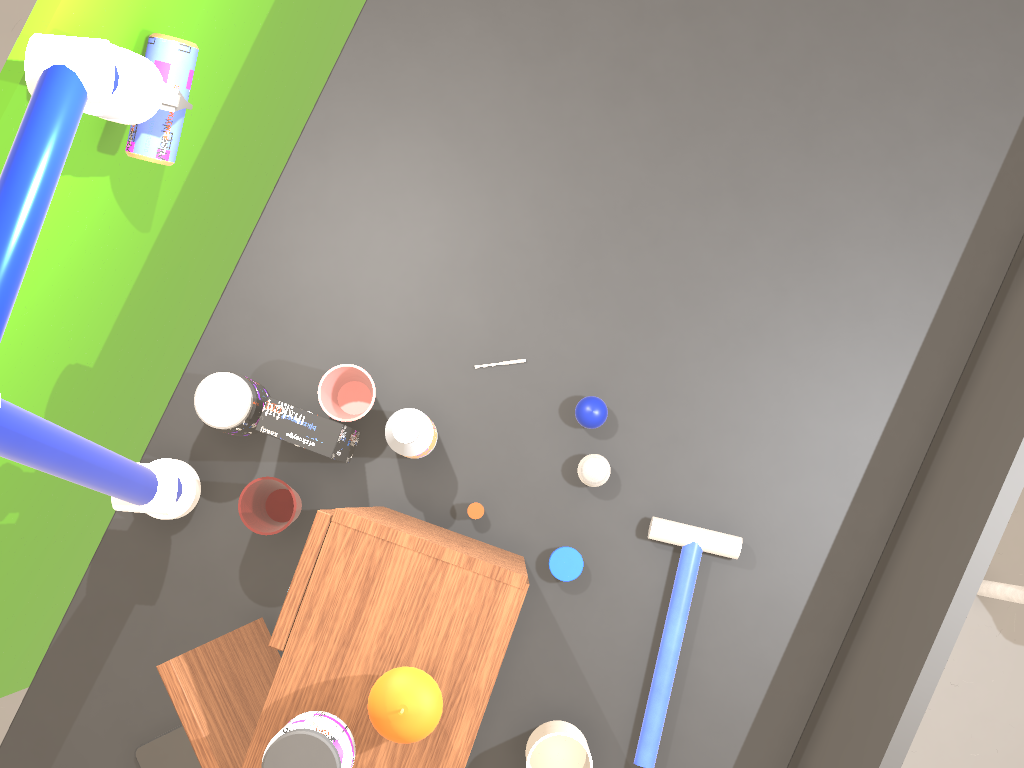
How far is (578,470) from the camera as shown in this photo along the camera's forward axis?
167.3 cm

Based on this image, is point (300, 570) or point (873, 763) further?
point (873, 763)

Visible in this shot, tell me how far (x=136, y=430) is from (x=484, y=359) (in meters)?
0.715

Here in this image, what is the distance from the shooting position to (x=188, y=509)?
5.474 feet

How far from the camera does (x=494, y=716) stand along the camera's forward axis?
1.674 meters

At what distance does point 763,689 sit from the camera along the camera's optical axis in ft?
5.500

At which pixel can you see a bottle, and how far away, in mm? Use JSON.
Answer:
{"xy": [411, 433], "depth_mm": 1556}

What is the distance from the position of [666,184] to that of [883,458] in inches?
16.86

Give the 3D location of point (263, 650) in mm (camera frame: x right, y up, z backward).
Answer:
(-286, -306, -1603)

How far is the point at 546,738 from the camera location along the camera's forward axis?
5.471 ft

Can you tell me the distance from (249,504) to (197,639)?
0.192 metres

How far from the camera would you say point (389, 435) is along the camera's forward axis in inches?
62.55

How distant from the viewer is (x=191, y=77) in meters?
1.502

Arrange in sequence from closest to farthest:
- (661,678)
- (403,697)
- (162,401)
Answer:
(403,697)
(661,678)
(162,401)

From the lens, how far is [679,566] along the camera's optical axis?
167.0 cm

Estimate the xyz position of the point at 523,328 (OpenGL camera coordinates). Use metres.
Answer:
(0.014, 0.068, -1.713)

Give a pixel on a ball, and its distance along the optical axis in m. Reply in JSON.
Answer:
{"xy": [594, 470], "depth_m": 1.659}

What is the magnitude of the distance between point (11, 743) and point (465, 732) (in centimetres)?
72.8

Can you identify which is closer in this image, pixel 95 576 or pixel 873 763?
pixel 873 763
